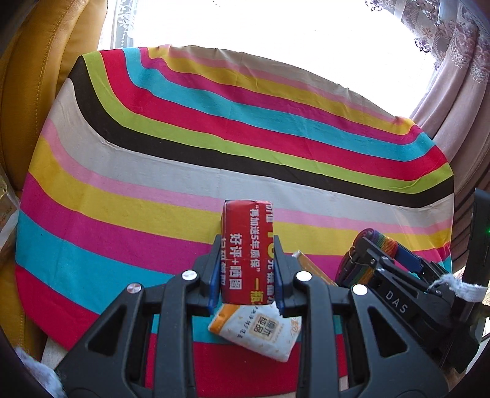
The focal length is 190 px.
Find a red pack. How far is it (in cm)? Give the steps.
Pixel: (247, 242)
Edges: (221, 252), (273, 252)
Apparent span = 273 - 221 = 52 px
True span ≈ 2.6 cm
Distance from the camera = focal length · true span / apparent span = 190 · 2.6 / 52 = 9.5 cm
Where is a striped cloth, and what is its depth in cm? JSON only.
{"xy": [148, 137], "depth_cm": 27.9}
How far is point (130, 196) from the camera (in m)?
0.209
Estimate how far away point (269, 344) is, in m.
0.114
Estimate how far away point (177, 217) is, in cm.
21.0
